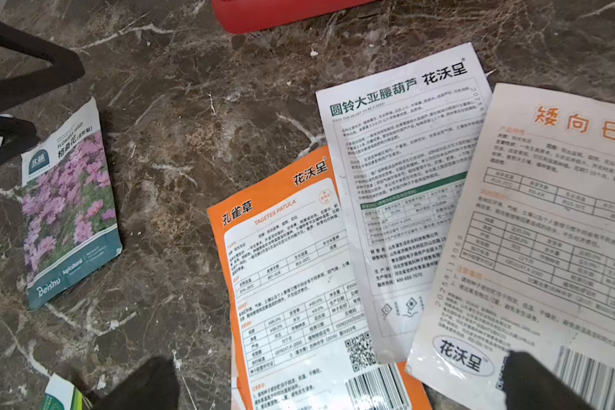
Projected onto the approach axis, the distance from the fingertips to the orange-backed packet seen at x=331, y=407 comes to 2 in.
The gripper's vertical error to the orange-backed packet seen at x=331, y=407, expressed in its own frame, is 4 in down.
